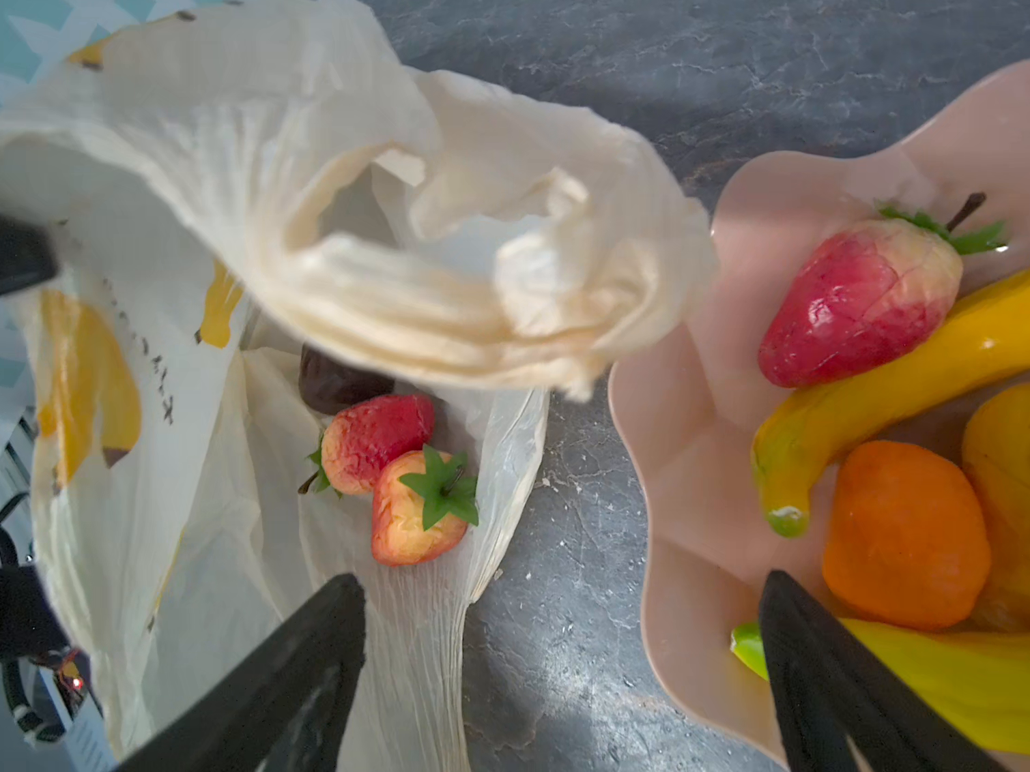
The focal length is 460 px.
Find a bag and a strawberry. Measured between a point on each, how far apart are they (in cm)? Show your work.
Bag: at (151, 380), depth ≈ 17.5 cm
Strawberry: at (852, 307), depth ≈ 16.7 cm
Offset in the image plane ≈ 26.4 cm
Depth offset = 17.5 - 16.7 = 0.8 cm
Total distance = sqrt(offset in the image plane^2 + depth offset^2) = sqrt(26.4^2 + 0.8^2) = 26.4 cm
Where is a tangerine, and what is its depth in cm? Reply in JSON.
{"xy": [905, 533], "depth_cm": 15.2}
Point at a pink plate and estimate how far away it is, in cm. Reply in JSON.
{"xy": [682, 450], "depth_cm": 20.1}
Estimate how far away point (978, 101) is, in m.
0.18
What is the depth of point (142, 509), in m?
0.17
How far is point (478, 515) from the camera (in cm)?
25.1
